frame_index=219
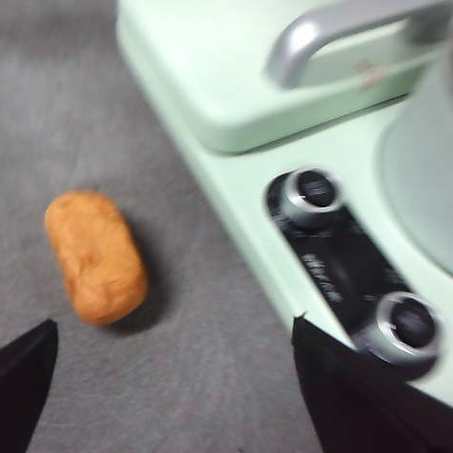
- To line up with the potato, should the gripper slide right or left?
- left
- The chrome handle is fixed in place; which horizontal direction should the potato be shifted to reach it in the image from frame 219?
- right
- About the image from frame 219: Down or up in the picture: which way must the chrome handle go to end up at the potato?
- down
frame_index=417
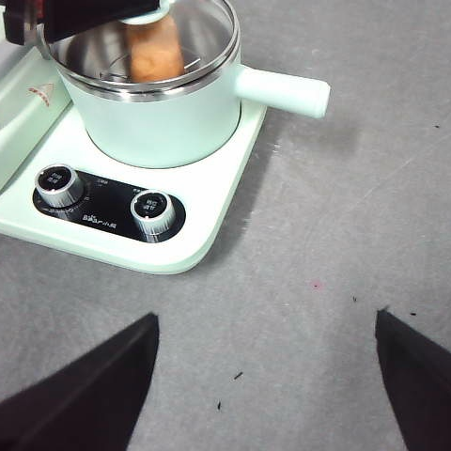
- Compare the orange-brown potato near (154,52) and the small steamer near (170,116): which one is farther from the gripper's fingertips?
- the orange-brown potato
